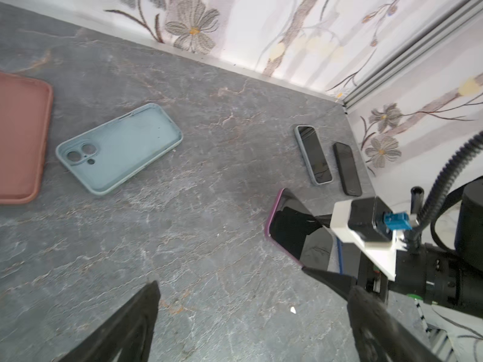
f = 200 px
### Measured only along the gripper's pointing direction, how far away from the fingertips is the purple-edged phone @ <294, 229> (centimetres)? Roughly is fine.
15

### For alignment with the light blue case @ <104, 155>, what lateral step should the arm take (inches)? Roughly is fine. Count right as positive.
-8

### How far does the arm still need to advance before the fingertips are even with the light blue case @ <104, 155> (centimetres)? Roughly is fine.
20

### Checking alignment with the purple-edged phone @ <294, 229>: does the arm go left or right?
right

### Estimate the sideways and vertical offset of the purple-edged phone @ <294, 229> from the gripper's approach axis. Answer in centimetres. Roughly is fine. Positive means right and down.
[6, 9]

